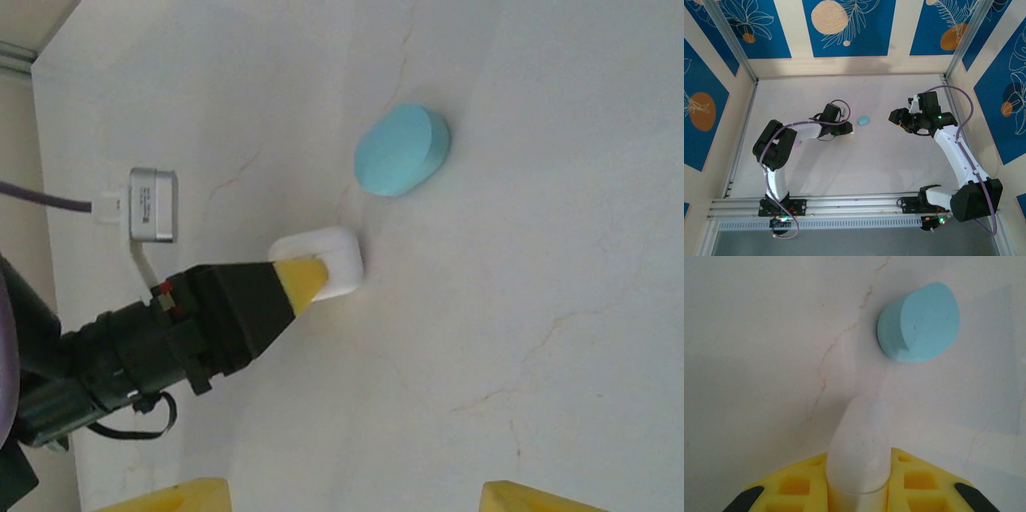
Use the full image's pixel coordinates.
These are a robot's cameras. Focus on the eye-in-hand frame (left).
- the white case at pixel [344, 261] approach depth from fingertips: 24.5 cm
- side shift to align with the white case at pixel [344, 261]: 0.6 cm to the left
